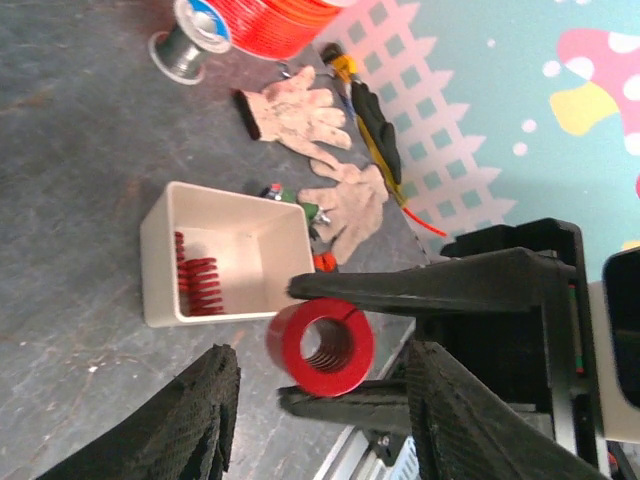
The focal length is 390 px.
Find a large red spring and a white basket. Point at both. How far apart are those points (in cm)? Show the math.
Large red spring: pixel (205, 299), depth ≈ 36.1 cm
White basket: pixel (256, 237), depth ≈ 42.9 cm
Difference across the image ≈ 6.8 cm
Depth difference = 42.9 − 36.1 = 6.8 cm
Total distance = √(difference across the image² + depth difference²) = √(6.8² + 6.8²) = 9.6 cm
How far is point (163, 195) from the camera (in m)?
0.31
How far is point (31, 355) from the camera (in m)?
0.26
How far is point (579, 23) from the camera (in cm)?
53.2
